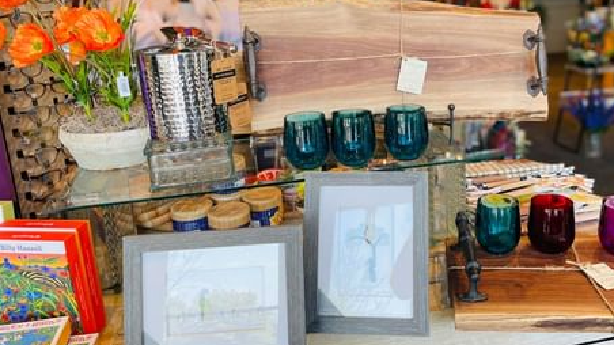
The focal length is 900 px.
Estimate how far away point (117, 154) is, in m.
1.544
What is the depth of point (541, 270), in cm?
152.0
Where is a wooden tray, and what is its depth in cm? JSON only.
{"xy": [583, 306], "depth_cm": 141.6}
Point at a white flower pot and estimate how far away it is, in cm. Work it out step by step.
Pixel: (106, 148)
Opposite edges: (67, 148), (143, 148)
Size in pixels = 143 - 67 = 76 px
Physical size ≈ 13.0 cm
Depth = focal length · physical size / size in pixels = 900 · 13.0 / 76 = 153.9 cm
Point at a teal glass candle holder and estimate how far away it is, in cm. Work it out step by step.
Pixel: (353, 137)
Opposite edges: (351, 110), (356, 166)
Size in pixels = √((356 - 351)² + (166 - 110)²) = 56 px
Physical size ≈ 9.7 cm
Depth = focal length · physical size / size in pixels = 900 · 9.7 / 56 = 155.9 cm
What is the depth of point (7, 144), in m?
1.851
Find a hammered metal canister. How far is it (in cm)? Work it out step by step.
Pixel: (179, 91)
Opposite edges: (167, 45), (192, 139)
Size in pixels = √((192 - 167)² + (139 - 45)²) = 97 px
Physical size ≈ 16.3 cm
Depth = focal length · physical size / size in pixels = 900 · 16.3 / 97 = 151.2 cm
